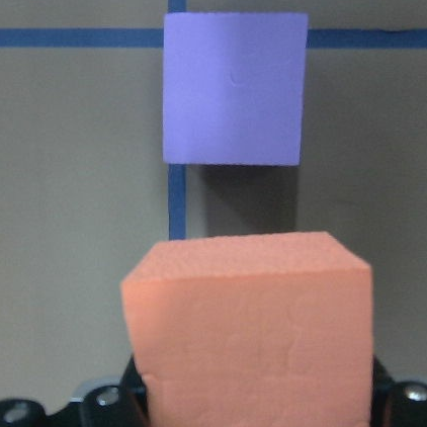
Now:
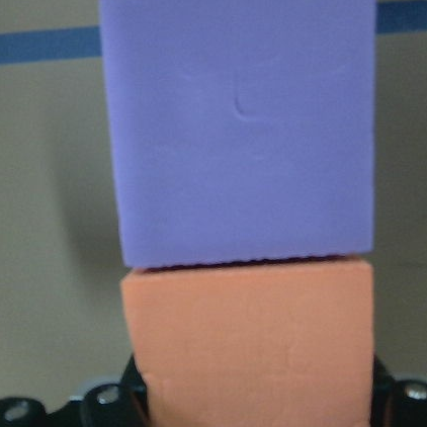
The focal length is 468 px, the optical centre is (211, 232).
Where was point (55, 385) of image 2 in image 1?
[113, 318]
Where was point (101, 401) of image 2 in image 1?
on the gripper
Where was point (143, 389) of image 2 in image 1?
on the gripper
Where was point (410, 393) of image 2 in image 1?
on the gripper
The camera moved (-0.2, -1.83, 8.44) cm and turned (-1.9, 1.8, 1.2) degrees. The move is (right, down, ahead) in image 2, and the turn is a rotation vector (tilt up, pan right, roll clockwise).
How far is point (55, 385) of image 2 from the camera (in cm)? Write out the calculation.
Match in image 1: (113, 318)
Lens distortion: small
Without the rotation = (113, 318) rotated by (1.9, -1.8, -1.2) degrees = (100, 305)
Shift in y = 305 - 385 = -80 px
Pixels from centre = 305 - 232 = 73 px
Depth = (focal length * move down - pixels from centre * move ahead) / shift = (468 * (-1.83) - 73 * 8.44) / (-80) = (-856.44 - 616.12) / (-80) = -1472.56 / (-80) = 18.4 cm
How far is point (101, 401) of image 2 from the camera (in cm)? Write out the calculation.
Match in image 1: it moves with the camera, so can't triangulate
Depth by eye ~ 10.6 cm
